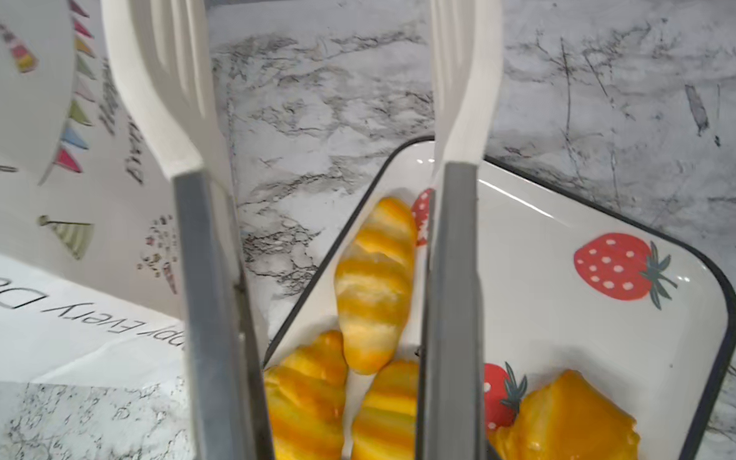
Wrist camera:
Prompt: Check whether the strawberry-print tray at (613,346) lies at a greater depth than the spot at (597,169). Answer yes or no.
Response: No

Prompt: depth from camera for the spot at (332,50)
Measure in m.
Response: Approx. 0.455 m

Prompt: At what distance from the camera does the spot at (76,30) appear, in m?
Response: Approx. 0.221 m

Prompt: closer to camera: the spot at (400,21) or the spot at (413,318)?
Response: The spot at (413,318)

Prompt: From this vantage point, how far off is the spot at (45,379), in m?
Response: Approx. 0.272 m

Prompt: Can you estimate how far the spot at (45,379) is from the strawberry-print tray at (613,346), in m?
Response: Approx. 0.382 m

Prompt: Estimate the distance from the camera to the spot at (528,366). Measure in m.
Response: Approx. 0.312 m

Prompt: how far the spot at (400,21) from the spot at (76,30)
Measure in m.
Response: Approx. 0.322 m

